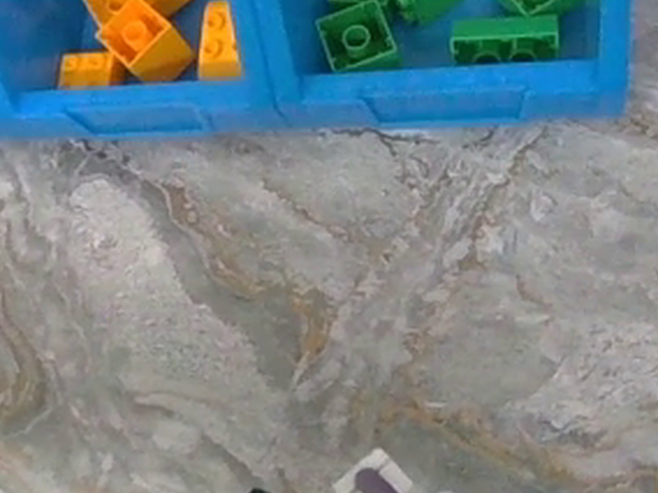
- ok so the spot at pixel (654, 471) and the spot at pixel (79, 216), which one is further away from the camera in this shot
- the spot at pixel (79, 216)
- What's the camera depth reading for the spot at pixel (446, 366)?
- 429 millimeters
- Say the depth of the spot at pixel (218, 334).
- 455 millimeters
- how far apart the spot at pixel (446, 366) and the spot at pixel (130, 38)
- 232 millimeters
